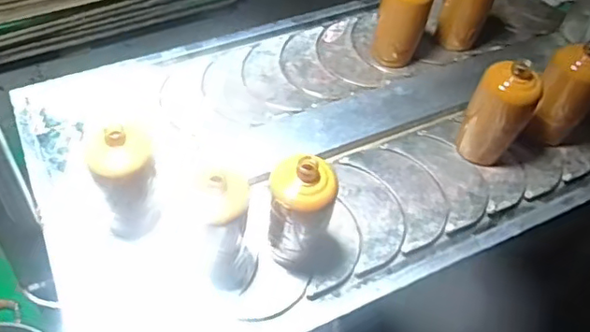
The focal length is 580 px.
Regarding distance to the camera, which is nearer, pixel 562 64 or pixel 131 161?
pixel 131 161

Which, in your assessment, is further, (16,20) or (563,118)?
(16,20)

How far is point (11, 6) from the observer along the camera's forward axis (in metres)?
1.566

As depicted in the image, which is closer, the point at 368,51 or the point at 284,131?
the point at 284,131

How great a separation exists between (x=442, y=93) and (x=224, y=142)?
1.263 feet

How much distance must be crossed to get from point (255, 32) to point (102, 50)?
1.044m

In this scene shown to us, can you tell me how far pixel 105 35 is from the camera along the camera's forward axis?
1858 mm

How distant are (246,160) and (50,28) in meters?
1.128

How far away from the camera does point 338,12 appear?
1.136 m

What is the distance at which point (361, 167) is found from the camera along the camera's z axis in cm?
89.8

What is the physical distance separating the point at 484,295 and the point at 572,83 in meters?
0.672

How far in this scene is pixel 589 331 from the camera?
4.671ft

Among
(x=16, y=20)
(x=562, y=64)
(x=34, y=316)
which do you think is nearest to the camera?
(x=562, y=64)

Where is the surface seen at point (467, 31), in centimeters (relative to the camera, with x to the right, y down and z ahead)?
(30.7, -24.6, 104.0)

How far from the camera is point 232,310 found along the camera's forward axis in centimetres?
111.9

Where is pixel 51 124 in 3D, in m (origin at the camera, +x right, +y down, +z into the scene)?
(-0.392, -0.068, 0.897)

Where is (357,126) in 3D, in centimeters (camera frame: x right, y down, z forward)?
(9.8, -6.7, 93.8)

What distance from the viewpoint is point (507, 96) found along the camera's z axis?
0.829 meters

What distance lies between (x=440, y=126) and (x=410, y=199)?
156 mm

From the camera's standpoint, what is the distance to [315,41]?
1.055 m

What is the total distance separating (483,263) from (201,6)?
1.232m

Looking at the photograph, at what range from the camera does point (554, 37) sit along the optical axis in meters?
1.114

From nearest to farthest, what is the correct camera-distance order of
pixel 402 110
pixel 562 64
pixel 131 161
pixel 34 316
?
pixel 131 161 < pixel 562 64 < pixel 402 110 < pixel 34 316
